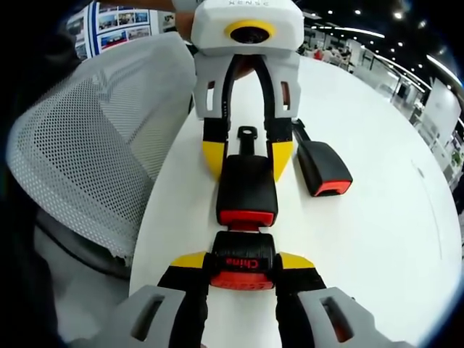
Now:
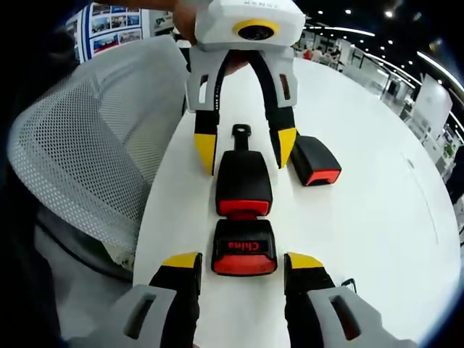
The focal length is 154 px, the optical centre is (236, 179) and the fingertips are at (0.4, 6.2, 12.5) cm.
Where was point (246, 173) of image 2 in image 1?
[250, 181]
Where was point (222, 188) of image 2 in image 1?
[223, 197]
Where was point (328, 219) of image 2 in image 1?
[335, 233]
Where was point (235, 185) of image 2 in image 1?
[238, 194]
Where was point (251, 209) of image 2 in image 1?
[253, 220]
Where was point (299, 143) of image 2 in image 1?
[308, 150]
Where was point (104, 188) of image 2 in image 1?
[106, 190]
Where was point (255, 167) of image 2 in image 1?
[260, 175]
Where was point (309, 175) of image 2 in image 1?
[319, 185]
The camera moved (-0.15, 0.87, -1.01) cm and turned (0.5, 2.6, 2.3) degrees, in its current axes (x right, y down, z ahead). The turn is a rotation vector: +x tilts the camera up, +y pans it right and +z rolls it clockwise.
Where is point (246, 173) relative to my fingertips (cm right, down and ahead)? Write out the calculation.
Same point in image 1: (250, 181)
Lens distortion: small
Corrected for the turn = (250, 181) rotated by (-0.5, -2.6, -2.3) degrees = (243, 182)
Parallax in y = 182 - 173 = 9 px, too small to triangulate
Depth by eye ≈ 14.9 cm
Right of the camera = (x - centre x) * depth / focal length = (246 - 236) * 14.9 / 154 = 1.0 cm
Down from the camera = (y - centre y) * depth / focal length = (173 - 179) * 14.9 / 154 = -0.6 cm
From the fingertips = (right, down, depth) - fingertips = (1.0, -0.6, 14.9) - (0.4, 6.2, 12.5) = (0.6, -6.8, 2.4) cm
Between the fingers? no
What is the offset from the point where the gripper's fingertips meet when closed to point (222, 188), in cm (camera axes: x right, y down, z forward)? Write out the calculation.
Same point in image 1: (223, 197)
Lens distortion: small
Corrected for the turn = (223, 197) rotated by (-0.5, -2.6, -2.3) degrees = (217, 199)
Parallax in y = 199 - 188 = 11 px
Pixels from centre = 199 - 179 = 20 px
Depth = (focal length * move down - pixels from centre * move ahead) / parallax = (154 * 0.87 - 20 * (-1.01)) / 11 = (133.98 - (-20.2)) / 11 = 154.18 / 11 = 14.0 cm
Right of the camera = (x - centre x) * depth / focal length = (222 - 236) * 14.0 / 154 = -1.3 cm
Down from the camera = (y - centre y) * depth / focal length = (188 - 179) * 14.0 / 154 = 0.8 cm
From the fingertips = (right, down, depth) - fingertips = (-1.3, 0.8, 14.0) - (0.4, 6.2, 12.5) = (-1.7, -5.4, 1.5) cm
Between the fingers? no
